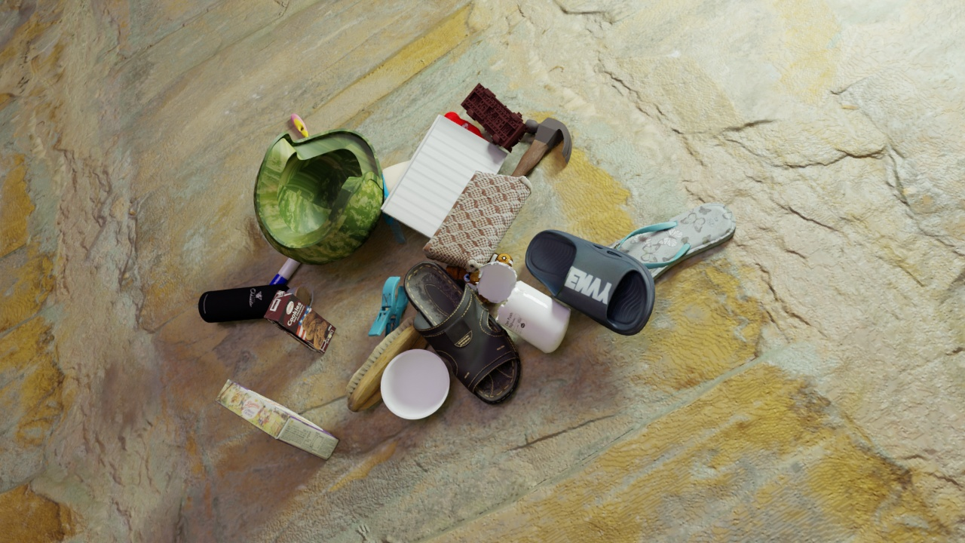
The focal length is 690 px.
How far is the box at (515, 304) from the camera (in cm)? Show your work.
Edge pixels: (472, 264), (562, 339)
True span parallel to the image plane: about 18.0 cm
Apparent span = sqrt((562 - 472)^2 + (339 - 264)^2) = 117 px
Distance from the camera = focal length * true span / apparent span = 690 * 18.0 / 117 = 106.2 cm
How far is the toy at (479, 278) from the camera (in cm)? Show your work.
Edge pixels: (449, 272), (516, 272)
True span parallel to the image plane: about 11.0 cm
Apparent span = 516 - 449 = 67 px
Distance from the camera = focal length * true span / apparent span = 690 * 11.0 / 67 = 113.3 cm
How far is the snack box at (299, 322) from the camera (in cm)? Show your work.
Edge pixels: (271, 300), (330, 340)
True span parallel to the image plane: about 12.1 cm
Apparent span = sqrt((330 - 271)^2 + (340 - 300)^2) = 71 px
Distance from the camera = focal length * true span / apparent span = 690 * 12.1 / 71 = 117.6 cm
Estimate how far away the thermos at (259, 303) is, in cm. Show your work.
Edge pixels: (198, 308), (311, 297)
True span parallel to the image plane: about 21.1 cm
Apparent span = sqrt((311 - 198)^2 + (308 - 297)^2) = 114 px
Distance from the camera = focal length * true span / apparent span = 690 * 21.1 / 114 = 127.7 cm
